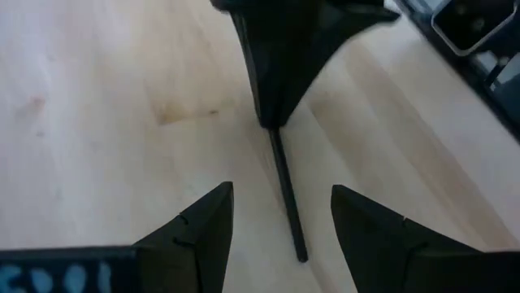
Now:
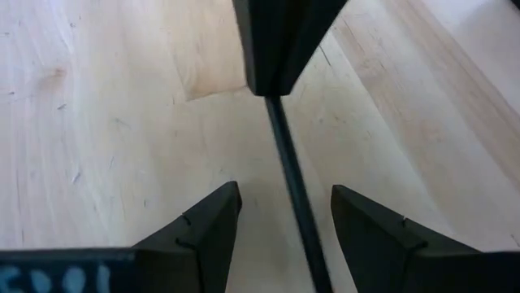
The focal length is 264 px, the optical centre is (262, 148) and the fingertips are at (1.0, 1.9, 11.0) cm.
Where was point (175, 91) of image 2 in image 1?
[147, 118]
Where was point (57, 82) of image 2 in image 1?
[36, 112]
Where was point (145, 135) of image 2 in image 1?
[119, 155]
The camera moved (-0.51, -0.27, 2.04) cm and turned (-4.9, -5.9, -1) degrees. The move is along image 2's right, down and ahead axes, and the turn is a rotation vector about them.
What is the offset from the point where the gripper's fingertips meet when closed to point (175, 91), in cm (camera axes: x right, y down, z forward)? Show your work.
Match in image 1: (147, 118)
Lens distortion: small
Corrected for the turn = (147, 118) rotated by (4.9, 5.9, 1) degrees = (177, 95)
Parallax in y = 95 - 91 = 4 px, too small to triangulate
Depth by eye ≈ 12.5 cm
Right of the camera = (x - centre x) * depth / focal length = (175 - 262) * 12.5 / 264 = -4.1 cm
Down from the camera = (y - centre y) * depth / focal length = (91 - 148) * 12.5 / 264 = -2.7 cm
Offset = (right, down, depth) - fingertips = (-4.1, -2.7, 12.5) - (1.0, 1.9, 11.0) = (-5.1, -4.6, 1.5) cm
Between the fingers? no
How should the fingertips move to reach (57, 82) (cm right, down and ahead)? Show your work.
Match in image 1: (36, 112)
Lens distortion: small
Corrected for the turn = (36, 112) rotated by (4.9, 5.9, 1) degrees = (77, 89)
Parallax in x = 77 - 57 = 20 px
Pixels from centre = 77 - 262 = -185 px
Depth = (focal length * move right - pixels from centre * move ahead) / parallax = (264 * (-0.51) - (-185) * 2.04) / 20 = (-134.64 - (-377.4)) / 20 = 242.76 / 20 = 12.1 cm
Right of the camera = (x - centre x) * depth / focal length = (57 - 262) * 12.1 / 264 = -9.4 cm
Down from the camera = (y - centre y) * depth / focal length = (82 - 148) * 12.1 / 264 = -3.0 cm
Offset = (right, down, depth) - fingertips = (-9.4, -3.0, 12.1) - (1.0, 1.9, 11.0) = (-10.4, -4.9, 1.1) cm
Between the fingers? no
